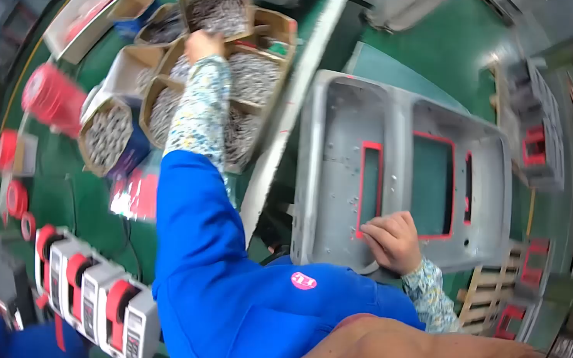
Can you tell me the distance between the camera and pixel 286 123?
56.8 cm

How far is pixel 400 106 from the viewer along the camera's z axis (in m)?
0.412

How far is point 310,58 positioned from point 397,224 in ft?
1.608

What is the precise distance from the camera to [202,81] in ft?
1.108

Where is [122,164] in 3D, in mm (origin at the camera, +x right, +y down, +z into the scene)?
(-383, -34, 454)

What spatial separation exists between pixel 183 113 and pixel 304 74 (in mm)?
384

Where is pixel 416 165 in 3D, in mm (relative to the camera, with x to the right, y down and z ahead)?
(381, -42, 624)

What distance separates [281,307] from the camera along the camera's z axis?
0.645ft

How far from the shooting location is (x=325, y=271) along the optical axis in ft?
0.994

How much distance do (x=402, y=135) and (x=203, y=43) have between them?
0.411 meters

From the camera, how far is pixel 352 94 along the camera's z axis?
477 millimetres

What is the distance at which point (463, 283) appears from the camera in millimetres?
1431

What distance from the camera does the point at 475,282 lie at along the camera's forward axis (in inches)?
51.79

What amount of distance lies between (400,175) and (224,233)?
1.069 feet

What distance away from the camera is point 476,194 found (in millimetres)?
558

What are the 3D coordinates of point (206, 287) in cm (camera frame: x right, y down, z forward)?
(-6.9, 9.0, 17.6)

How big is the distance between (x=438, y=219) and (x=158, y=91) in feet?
2.816
